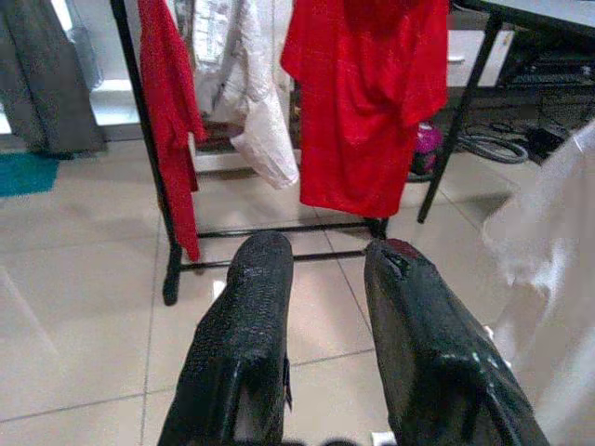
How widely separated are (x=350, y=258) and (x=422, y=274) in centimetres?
107.0

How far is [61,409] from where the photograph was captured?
0.778 meters

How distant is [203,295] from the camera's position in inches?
39.38

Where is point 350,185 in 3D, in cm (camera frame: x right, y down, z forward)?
(13.8, -10.7, 101.3)

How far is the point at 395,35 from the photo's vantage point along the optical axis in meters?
0.777

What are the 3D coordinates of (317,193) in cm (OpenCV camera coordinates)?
(5.1, -9.0, 108.6)

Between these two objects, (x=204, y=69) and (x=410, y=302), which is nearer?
(x=410, y=302)

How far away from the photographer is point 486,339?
0.061 m

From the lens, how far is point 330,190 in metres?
1.067

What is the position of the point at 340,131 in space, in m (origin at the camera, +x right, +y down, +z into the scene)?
(0.102, -0.232, 0.932)

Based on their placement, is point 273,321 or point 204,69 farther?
point 204,69

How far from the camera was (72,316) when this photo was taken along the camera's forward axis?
0.934m

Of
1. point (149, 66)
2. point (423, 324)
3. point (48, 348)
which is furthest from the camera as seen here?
point (48, 348)

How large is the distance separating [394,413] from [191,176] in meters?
0.893

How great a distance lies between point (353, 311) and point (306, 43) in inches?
26.65

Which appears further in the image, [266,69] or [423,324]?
[266,69]

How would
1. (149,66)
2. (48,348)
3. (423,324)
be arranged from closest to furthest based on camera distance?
(423,324)
(149,66)
(48,348)

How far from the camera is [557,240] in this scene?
0.384 meters

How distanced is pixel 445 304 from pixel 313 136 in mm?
956

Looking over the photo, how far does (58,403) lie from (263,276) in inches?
37.09

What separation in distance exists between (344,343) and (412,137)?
521 mm

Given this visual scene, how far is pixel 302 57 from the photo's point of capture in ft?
2.976

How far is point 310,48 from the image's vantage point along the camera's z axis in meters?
0.886
